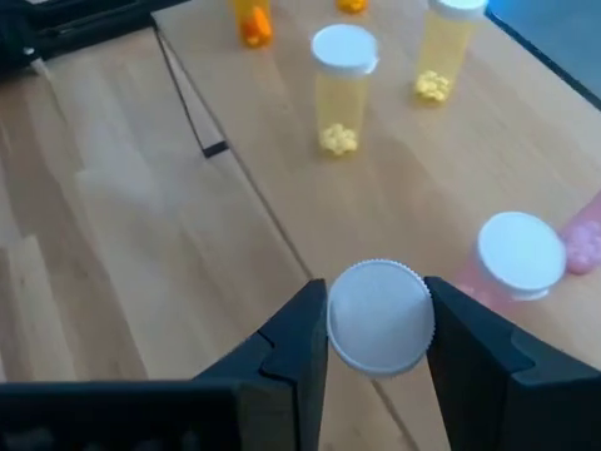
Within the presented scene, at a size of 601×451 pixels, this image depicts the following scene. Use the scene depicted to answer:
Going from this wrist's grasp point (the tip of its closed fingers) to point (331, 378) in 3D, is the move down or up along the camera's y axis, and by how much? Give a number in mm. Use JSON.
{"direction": "down", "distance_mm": 95}

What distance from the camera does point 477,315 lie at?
7.9 centimetres

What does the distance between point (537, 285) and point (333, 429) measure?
22.0 centimetres

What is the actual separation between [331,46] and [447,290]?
0.114 metres

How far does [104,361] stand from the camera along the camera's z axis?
314 millimetres

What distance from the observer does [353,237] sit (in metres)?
0.190

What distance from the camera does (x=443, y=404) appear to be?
82mm

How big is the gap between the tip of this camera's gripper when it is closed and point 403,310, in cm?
1.7

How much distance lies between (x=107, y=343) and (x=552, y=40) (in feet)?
6.879

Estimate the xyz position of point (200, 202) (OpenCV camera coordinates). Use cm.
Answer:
(-8.9, -2.1, 37.9)

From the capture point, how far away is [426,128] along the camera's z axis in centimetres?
22.0

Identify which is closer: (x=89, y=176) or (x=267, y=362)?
(x=267, y=362)

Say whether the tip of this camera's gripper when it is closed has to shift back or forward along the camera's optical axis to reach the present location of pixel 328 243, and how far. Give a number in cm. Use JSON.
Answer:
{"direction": "forward", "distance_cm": 8.1}

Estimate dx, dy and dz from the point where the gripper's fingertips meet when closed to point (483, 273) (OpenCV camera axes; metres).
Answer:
(0.035, -0.004, 0.010)

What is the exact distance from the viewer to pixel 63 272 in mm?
351

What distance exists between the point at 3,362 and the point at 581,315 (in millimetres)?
378

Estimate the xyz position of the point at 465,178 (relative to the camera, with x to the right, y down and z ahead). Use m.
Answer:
(0.085, -0.024, 0.203)

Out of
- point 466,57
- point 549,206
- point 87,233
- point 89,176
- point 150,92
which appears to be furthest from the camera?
point 150,92

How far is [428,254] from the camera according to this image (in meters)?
0.183

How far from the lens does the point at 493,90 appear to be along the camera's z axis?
0.231 m

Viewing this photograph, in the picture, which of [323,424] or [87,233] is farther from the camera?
[87,233]

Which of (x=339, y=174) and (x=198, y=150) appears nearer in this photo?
(x=339, y=174)

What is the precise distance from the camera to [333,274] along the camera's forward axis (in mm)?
181

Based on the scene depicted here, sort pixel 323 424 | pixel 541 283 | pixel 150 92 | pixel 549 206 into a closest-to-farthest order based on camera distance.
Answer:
pixel 541 283 < pixel 549 206 < pixel 323 424 < pixel 150 92

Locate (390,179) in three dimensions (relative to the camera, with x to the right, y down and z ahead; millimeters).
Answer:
(46, -23, 205)

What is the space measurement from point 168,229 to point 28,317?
0.401 feet

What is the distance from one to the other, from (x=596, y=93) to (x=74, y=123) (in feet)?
6.148
